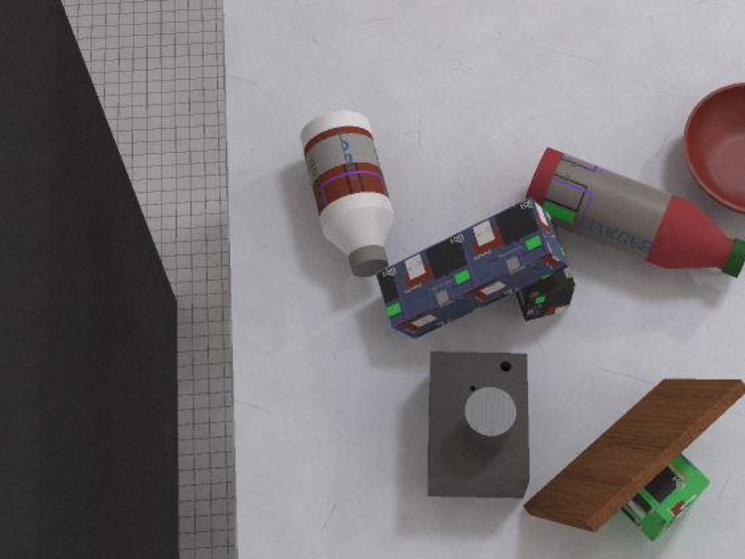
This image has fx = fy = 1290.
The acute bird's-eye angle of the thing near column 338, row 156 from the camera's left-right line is 77 deg.
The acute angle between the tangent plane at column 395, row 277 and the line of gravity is 62 deg.
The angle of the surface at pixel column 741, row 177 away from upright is 90 deg.
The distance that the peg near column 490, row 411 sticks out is 4 cm.
